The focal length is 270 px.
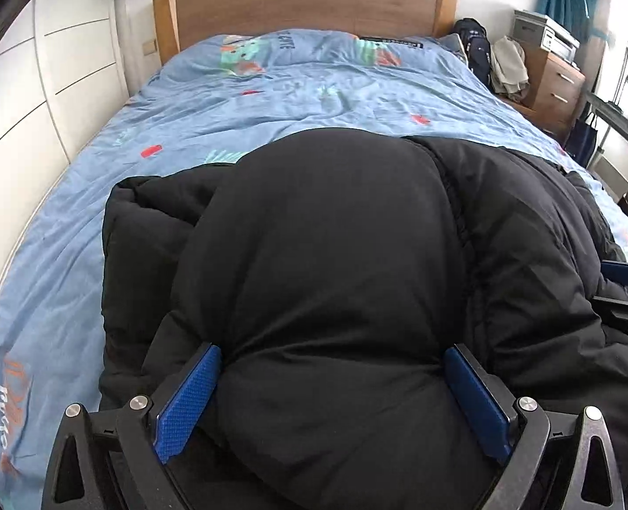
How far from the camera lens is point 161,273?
138 mm

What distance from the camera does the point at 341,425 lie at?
0.076m

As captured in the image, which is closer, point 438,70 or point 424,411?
point 424,411

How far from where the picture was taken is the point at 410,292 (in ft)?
0.321

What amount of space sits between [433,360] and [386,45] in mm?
1165

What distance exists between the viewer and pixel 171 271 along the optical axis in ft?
0.455

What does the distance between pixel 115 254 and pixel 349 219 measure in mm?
146

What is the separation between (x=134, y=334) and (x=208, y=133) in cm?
40.9

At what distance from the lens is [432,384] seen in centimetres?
8.8

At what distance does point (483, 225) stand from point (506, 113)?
2.745ft

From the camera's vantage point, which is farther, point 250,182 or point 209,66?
point 209,66

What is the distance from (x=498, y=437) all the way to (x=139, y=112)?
2.997ft

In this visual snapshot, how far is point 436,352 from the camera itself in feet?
0.322

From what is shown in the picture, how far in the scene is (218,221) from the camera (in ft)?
0.385

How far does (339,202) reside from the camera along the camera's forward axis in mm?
107

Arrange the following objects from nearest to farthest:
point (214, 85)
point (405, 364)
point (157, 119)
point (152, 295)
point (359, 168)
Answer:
point (405, 364) → point (359, 168) → point (152, 295) → point (157, 119) → point (214, 85)

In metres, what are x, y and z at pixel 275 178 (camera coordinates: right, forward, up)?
(-0.017, 0.118, 0.035)

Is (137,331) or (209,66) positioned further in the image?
(209,66)

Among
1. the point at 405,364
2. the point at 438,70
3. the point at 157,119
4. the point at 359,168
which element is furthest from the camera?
the point at 438,70

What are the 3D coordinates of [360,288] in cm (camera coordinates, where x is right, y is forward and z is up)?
(1.7, 9.5, -1.2)

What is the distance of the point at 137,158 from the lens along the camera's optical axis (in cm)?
39.0

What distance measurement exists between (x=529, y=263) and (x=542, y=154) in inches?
24.19

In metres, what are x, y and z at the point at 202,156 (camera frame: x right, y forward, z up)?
(-0.172, 0.369, 0.151)
